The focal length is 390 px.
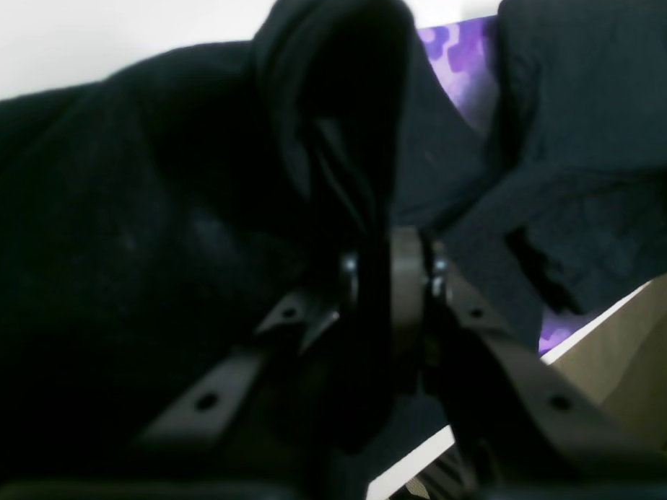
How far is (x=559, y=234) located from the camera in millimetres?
197

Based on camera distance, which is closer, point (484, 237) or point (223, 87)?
point (223, 87)

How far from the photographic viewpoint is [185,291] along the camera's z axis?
132 millimetres

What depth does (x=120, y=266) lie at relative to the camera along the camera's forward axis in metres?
0.13

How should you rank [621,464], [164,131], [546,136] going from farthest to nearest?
[546,136], [164,131], [621,464]

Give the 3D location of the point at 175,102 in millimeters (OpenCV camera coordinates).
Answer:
(-48, -46, 131)

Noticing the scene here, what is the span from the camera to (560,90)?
18.9 cm

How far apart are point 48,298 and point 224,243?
5.2 centimetres

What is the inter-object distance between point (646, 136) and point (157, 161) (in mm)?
256

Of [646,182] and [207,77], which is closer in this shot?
[207,77]

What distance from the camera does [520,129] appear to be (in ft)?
0.59

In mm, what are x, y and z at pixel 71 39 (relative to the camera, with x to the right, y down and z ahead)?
(-78, -64, 130)

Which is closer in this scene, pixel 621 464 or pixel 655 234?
pixel 621 464

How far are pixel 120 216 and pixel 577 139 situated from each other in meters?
0.20

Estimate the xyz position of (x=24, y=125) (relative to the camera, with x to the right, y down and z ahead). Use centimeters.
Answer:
(-8.9, -3.6, 12.7)

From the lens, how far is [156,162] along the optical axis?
0.418 feet

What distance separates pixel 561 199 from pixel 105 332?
0.678ft

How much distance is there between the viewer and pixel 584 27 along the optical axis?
0.661 ft

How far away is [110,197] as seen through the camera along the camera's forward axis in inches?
5.17

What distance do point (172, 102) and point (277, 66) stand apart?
0.04 m

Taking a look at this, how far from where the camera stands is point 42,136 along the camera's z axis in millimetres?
126

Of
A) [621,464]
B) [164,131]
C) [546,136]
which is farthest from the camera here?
[546,136]

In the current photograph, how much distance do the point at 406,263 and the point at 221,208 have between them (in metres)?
0.07
